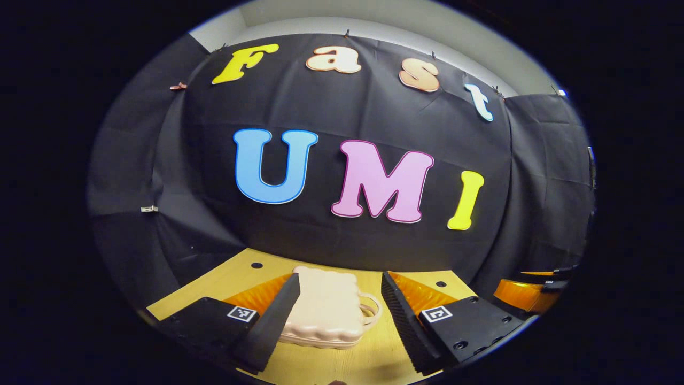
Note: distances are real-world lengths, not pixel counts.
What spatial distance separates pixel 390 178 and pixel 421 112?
0.349m

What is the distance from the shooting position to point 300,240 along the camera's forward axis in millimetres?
676

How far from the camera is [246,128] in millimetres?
554

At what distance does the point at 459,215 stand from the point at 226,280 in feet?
3.343

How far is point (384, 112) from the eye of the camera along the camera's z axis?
1.846 feet

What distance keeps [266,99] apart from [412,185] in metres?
0.694

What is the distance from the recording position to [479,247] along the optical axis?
636 mm

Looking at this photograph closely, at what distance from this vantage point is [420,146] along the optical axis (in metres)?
0.578

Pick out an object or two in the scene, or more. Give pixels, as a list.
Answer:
- table (214, 280)

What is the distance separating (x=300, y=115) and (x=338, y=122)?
146 mm

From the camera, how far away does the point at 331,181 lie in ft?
1.958

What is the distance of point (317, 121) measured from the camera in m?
0.561

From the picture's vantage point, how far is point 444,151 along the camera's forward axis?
0.579m

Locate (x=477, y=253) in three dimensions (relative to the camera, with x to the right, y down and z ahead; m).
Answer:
(0.723, 0.347, 0.640)

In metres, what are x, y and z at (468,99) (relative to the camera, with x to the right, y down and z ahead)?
(0.657, -0.561, 0.560)
